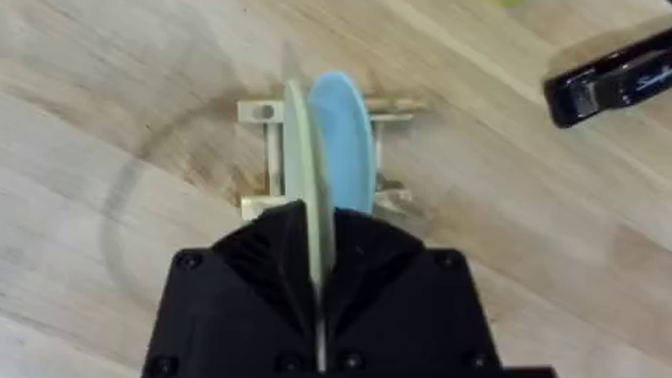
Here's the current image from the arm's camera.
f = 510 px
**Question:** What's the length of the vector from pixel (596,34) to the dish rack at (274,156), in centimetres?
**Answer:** 28.4 cm or so.

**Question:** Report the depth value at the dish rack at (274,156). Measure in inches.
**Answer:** About 14.2 in.

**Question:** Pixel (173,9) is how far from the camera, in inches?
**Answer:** The depth is 13.4 in.

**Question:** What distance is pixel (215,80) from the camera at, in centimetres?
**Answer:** Roughly 35.3 cm from the viewpoint.

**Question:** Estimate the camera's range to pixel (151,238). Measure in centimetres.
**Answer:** The camera is 35.4 cm from pixel (151,238).

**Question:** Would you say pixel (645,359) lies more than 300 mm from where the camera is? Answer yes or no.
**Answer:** yes

